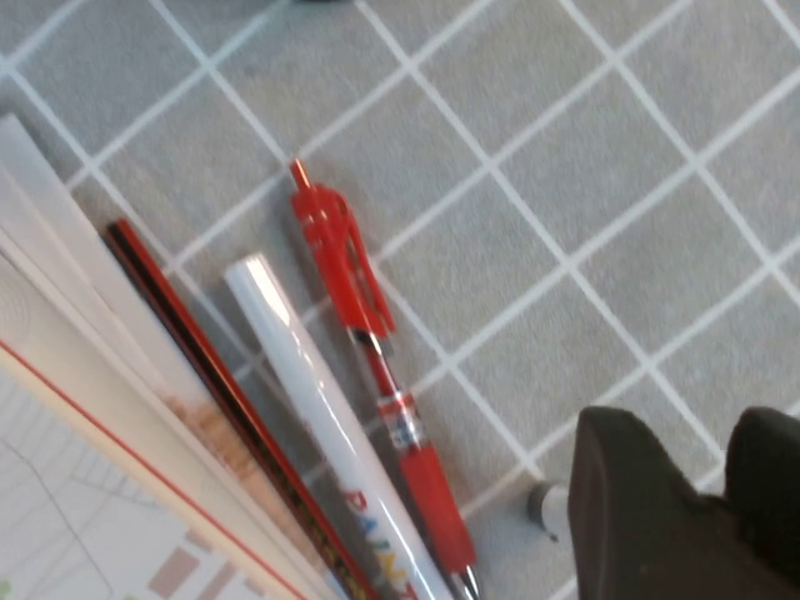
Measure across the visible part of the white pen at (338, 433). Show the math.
Physical size ~ 1.4 cm
Edge pixels: (318, 445), (358, 423)
Size in the image = sqrt((358 - 318)**2 + (445 - 423)**2) = 46 px
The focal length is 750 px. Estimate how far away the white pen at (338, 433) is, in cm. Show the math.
Depth = focal length * physical size / size in the image = 750 * 1.4 / 46 = 22.8 cm
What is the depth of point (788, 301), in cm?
23.1
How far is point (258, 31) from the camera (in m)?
0.233
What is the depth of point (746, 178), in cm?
23.0
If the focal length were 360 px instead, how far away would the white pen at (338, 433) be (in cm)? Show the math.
Depth = focal length * physical size / size in the image = 360 * 1.4 / 46 = 11.0 cm
